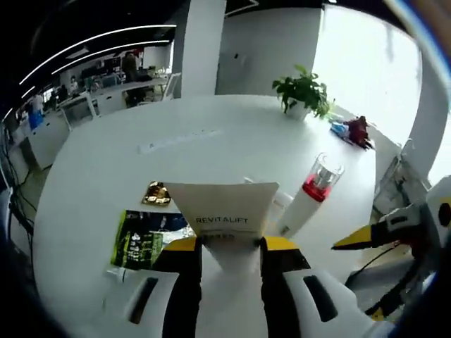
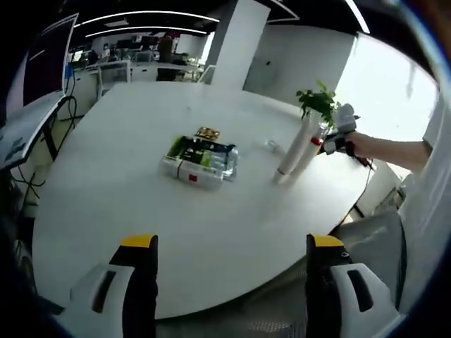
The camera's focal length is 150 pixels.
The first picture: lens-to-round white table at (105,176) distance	11.8 inches
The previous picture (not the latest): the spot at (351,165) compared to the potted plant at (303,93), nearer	The spot at (351,165)
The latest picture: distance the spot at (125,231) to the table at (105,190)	3.7 inches
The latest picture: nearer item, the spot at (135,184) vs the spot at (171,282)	The spot at (171,282)
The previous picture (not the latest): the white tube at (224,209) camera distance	3.0 inches
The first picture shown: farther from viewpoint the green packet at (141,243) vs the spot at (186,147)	The spot at (186,147)
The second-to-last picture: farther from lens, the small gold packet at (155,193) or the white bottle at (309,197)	The small gold packet
